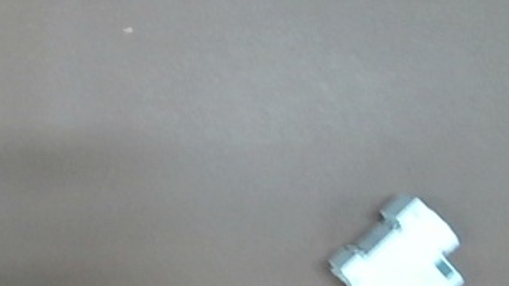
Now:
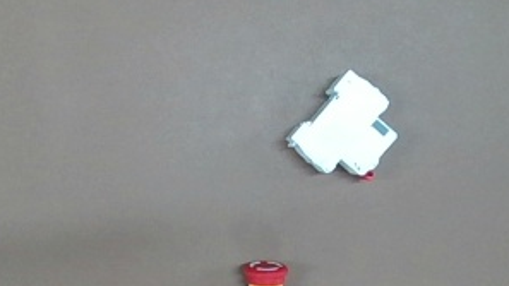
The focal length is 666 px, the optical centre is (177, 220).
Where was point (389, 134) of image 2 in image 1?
[454, 277]
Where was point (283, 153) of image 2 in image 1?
[323, 277]
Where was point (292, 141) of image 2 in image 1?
[336, 266]
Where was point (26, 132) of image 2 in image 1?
[22, 224]
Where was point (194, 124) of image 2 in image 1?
[224, 234]
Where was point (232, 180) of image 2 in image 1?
out of view
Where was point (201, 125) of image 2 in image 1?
[232, 237]
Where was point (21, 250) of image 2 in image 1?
out of view
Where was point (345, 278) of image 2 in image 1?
out of view
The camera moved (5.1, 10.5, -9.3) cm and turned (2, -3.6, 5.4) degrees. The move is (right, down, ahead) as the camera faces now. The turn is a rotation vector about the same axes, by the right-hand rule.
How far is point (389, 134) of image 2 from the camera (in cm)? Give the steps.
Match in image 1: (454, 277)
Lens distortion: small
Corrected for the turn = (454, 277) rotated by (-2, 3.6, -5.4) degrees = (511, 273)
Shift in y = 273 - 134 = 139 px
Pixels from centre = 273 - 220 = 53 px
Depth = (focal length × move down - pixels from centre × move ahead) / shift = (666 × 10.5 - 53 × (-9.3)) / 139 = (6993 - (-492.9)) / 139 = 7485.9 / 139 = 53.9 cm
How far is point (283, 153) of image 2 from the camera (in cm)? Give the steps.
Match in image 1: (323, 277)
Lens distortion: small
Corrected for the turn = (323, 277) rotated by (-2, 3.6, -5.4) degrees = (374, 285)
Shift in y = 285 - 153 = 132 px
Pixels from centre = 285 - 220 = 65 px
Depth = (focal length × move down - pixels from centre × move ahead) / shift = (666 × 10.5 - 65 × (-9.3)) / 132 = (6993 - (-604.5)) / 132 = 7597.5 / 132 = 57.6 cm
